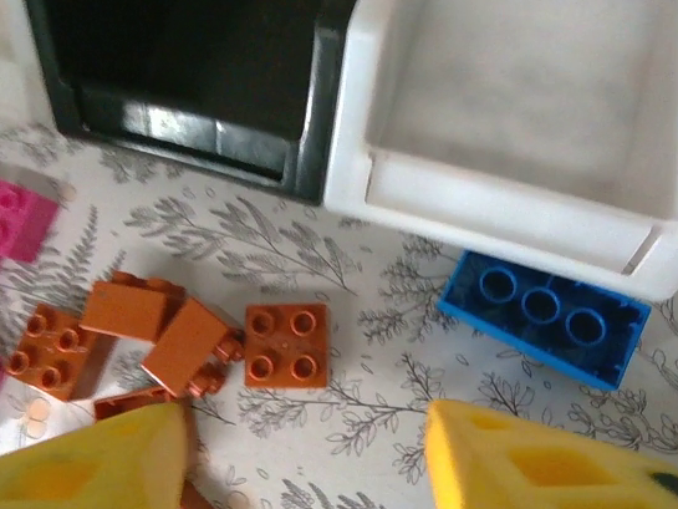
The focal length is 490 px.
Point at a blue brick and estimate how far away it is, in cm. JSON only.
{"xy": [576, 327], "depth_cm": 17.0}
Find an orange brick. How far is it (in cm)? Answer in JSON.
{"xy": [286, 334], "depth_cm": 18.4}
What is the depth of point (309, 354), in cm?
18.1
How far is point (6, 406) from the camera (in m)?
0.215
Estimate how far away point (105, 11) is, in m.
0.204
